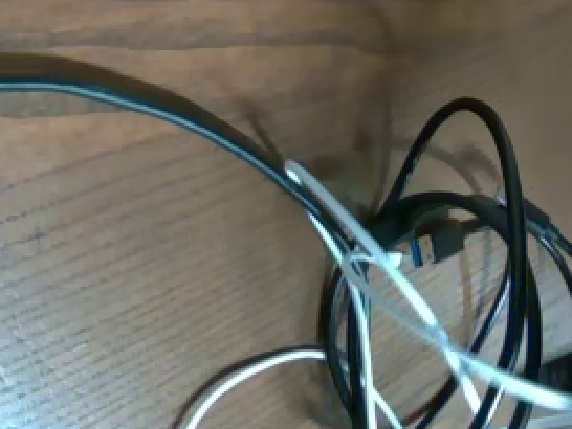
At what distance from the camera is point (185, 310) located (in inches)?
8.77

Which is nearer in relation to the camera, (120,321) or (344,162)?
(120,321)

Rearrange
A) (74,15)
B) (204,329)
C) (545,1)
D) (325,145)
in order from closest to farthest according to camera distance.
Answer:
(74,15)
(204,329)
(325,145)
(545,1)

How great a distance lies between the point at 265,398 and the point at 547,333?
21.6 cm

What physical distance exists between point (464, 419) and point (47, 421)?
22.6 centimetres

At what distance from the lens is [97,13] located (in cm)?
19.1

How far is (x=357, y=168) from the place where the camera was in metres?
0.266

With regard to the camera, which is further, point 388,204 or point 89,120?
point 388,204

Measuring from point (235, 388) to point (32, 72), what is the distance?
0.125 metres

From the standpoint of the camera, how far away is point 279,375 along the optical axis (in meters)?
0.255

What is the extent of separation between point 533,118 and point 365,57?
5.07 inches

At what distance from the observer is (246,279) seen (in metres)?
0.237

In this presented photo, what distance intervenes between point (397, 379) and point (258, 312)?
9.4 cm

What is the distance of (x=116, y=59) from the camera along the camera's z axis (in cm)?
19.6

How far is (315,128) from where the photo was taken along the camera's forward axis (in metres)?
0.248

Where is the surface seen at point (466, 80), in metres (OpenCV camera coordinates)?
(0.080, -0.059, 0.302)

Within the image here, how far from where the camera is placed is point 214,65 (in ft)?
0.713

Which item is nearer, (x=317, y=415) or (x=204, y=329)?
(x=204, y=329)

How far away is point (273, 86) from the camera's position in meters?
0.233

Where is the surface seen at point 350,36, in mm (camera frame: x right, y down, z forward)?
(24, -65, 253)

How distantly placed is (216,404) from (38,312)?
75 millimetres

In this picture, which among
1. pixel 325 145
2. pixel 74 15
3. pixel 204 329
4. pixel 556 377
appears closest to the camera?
pixel 74 15

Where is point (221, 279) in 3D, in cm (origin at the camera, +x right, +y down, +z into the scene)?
(-2.1, 2.2, 23.1)
